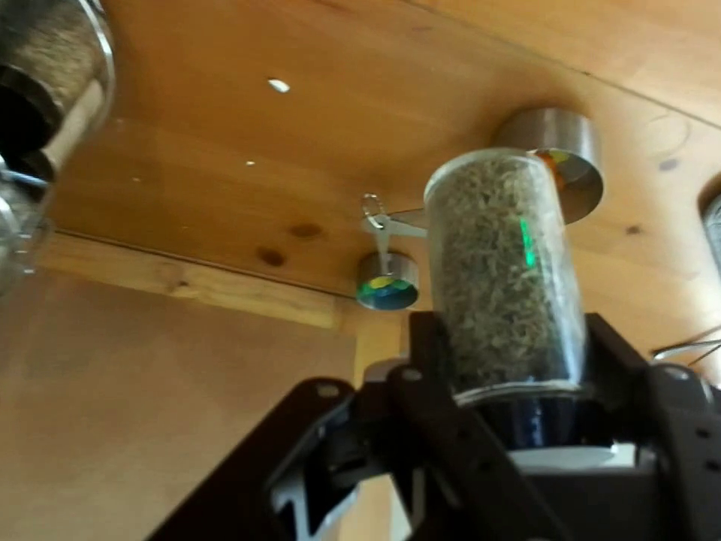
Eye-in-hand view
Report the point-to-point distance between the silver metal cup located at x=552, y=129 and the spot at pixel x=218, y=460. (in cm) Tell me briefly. About 36.6cm apart.
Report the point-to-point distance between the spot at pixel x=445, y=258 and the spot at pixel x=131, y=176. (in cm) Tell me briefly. About 38.3cm apart.
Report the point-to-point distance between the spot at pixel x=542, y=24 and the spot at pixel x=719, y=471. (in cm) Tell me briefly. About 31.6cm apart.
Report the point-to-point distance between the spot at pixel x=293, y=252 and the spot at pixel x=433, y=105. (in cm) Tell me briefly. About 21.1cm apart.
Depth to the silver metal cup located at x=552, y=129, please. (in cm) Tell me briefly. Looks like 36.0cm.
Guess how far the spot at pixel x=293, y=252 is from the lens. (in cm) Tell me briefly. Somewhere near 53.3cm.
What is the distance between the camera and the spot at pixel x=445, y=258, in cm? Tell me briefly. Roughly 15.7cm.
